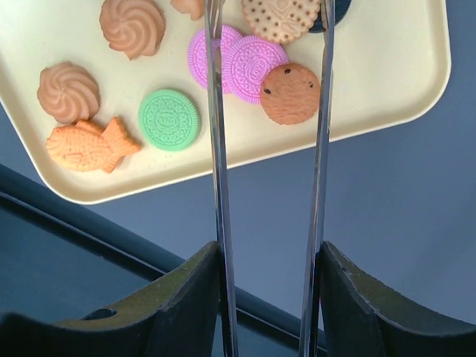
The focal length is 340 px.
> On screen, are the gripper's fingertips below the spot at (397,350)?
No.
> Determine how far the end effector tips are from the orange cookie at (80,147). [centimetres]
About 17.5 centimetres.
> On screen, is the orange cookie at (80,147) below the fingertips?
No.
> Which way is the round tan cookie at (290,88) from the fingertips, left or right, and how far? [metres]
0.013 metres to the right, more or less.
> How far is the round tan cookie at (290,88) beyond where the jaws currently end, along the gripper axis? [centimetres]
Estimated 12.4 centimetres.
